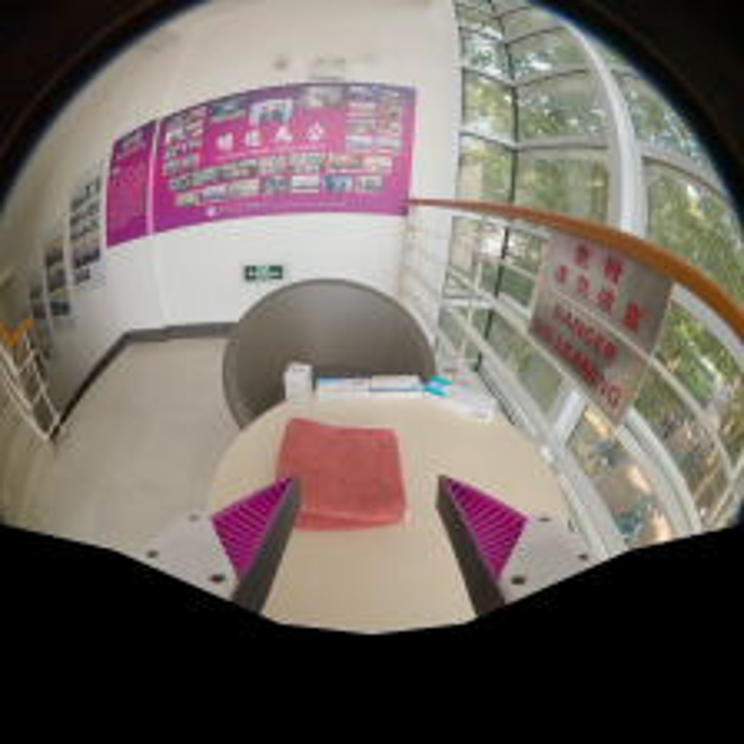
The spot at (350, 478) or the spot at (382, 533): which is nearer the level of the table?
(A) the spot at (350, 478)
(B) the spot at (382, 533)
(B)
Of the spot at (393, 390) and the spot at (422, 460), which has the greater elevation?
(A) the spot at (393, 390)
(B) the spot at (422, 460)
(A)
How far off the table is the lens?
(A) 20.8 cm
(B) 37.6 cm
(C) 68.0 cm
(B)
